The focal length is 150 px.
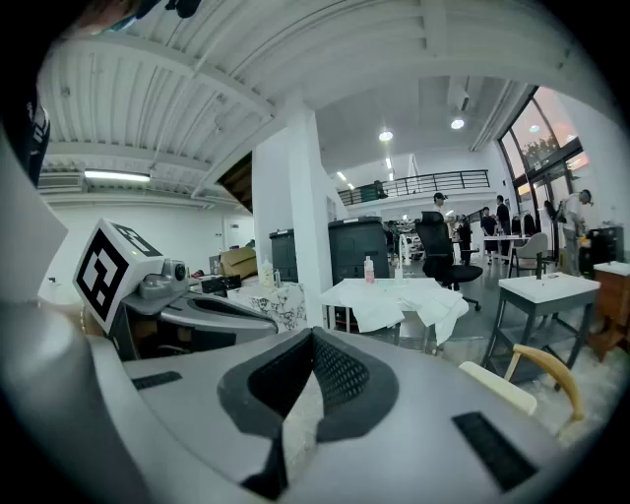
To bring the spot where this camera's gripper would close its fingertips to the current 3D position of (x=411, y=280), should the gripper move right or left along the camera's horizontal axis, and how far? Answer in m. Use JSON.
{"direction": "right", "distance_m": 0.717}

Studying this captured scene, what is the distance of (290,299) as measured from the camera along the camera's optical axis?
43.16 inches

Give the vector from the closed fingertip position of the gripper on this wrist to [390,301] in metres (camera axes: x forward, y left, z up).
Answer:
(0.555, -0.376, -0.170)

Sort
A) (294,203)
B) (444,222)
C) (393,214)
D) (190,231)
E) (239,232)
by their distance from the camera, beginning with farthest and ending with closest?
(393,214), (239,232), (190,231), (444,222), (294,203)

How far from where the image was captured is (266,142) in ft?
6.07

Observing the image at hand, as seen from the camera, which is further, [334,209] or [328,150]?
[328,150]

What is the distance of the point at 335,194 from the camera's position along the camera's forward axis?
12.205 ft

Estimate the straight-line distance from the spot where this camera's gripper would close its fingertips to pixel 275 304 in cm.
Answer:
93.1

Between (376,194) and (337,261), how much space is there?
229.81 inches

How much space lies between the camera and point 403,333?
1.09 m

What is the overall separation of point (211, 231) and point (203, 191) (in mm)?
1161

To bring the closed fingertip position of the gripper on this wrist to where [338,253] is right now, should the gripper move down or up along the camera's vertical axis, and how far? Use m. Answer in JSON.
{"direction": "up", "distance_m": 0.074}

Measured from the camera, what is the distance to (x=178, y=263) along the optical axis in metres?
0.12

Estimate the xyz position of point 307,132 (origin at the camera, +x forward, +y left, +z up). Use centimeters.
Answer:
(111.4, 6.0, 111.2)

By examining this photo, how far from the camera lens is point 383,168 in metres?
5.59

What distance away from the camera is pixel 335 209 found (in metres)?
3.45

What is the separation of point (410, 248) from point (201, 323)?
6594 mm

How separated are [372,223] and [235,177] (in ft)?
8.86

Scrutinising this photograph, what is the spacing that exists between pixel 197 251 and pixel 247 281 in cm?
252.0

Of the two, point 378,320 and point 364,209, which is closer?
point 378,320

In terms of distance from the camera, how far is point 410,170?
5085 mm

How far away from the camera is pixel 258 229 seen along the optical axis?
1776 millimetres

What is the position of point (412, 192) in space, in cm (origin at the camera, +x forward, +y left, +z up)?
(515.5, -402.4, 258.8)

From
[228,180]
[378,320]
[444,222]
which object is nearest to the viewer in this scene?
[378,320]

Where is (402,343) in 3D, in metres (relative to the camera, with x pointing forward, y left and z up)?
(1.006, -0.714, -0.710)

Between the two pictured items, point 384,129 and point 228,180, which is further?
point 384,129

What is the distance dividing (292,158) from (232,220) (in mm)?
3697
